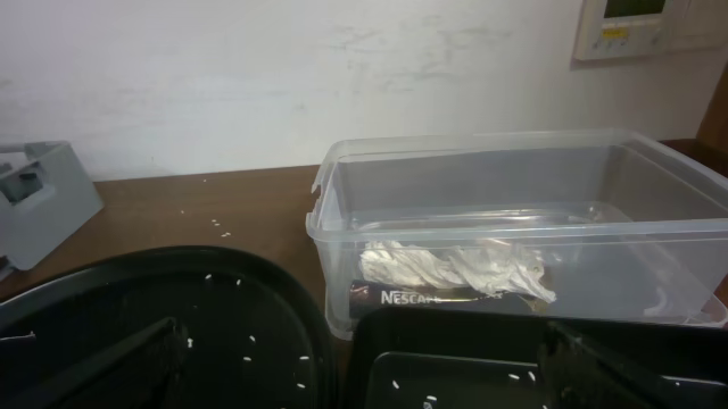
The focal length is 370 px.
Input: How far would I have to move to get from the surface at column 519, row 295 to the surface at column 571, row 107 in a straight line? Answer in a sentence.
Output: The direct distance between the surface at column 519, row 295 and the surface at column 571, row 107 works out to 45.0 cm.
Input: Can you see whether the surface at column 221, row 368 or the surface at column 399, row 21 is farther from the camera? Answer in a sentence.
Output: Comparing the surface at column 221, row 368 with the surface at column 399, row 21, the object at greater depth is the surface at column 399, row 21.
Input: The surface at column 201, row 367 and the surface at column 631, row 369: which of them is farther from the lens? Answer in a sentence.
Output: Of the pair the surface at column 201, row 367 and the surface at column 631, row 369, the one farther out is the surface at column 201, row 367.
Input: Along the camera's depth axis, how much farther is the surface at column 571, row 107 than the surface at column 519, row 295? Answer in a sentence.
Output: The distance from the camera to the surface at column 571, row 107 minus the distance to the surface at column 519, row 295 comes out to 31.6 cm.
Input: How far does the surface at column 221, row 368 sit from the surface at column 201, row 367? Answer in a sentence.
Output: Taking depth into account, the surface at column 201, row 367 and the surface at column 221, row 368 are 1.6 cm apart.
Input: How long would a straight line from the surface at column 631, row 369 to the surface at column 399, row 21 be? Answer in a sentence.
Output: From the surface at column 631, row 369 to the surface at column 399, row 21 it is 55.0 cm.
